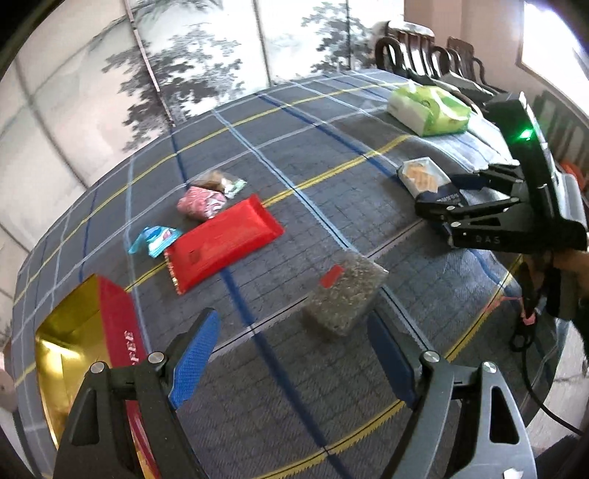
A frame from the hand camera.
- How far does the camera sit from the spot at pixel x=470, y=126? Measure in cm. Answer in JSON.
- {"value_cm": 30.0}
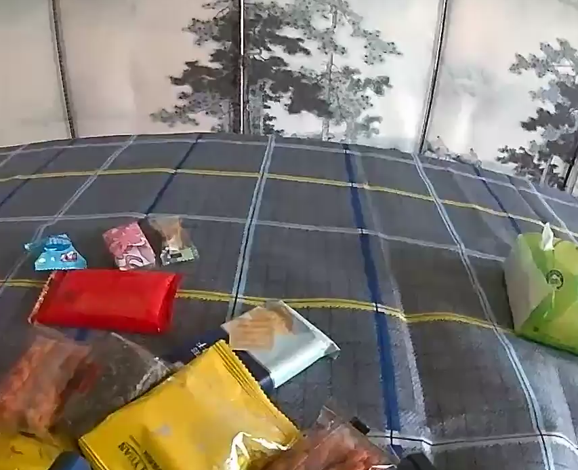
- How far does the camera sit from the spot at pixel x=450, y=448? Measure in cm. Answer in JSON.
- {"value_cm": 20.6}
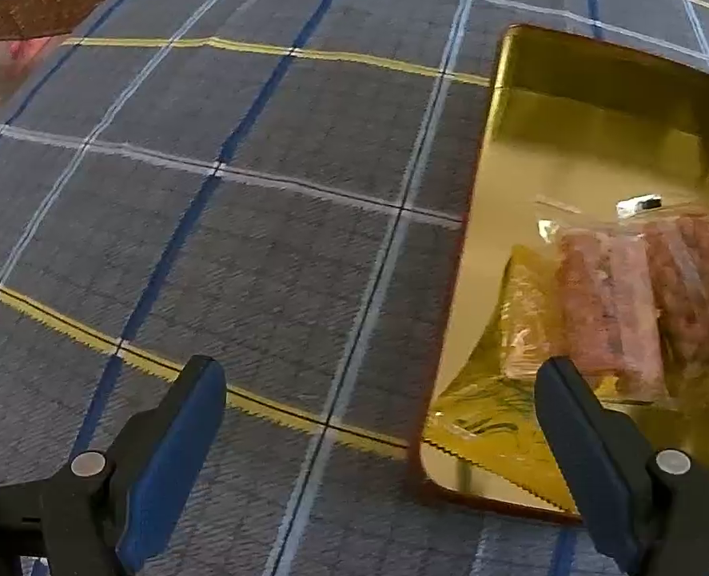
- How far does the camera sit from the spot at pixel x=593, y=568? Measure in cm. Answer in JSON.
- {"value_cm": 15.5}
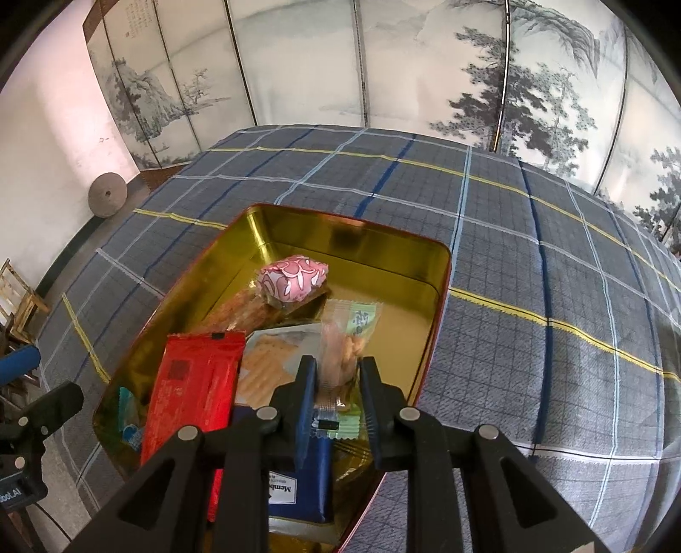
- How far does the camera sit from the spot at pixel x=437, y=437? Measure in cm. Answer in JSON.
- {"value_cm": 6.5}
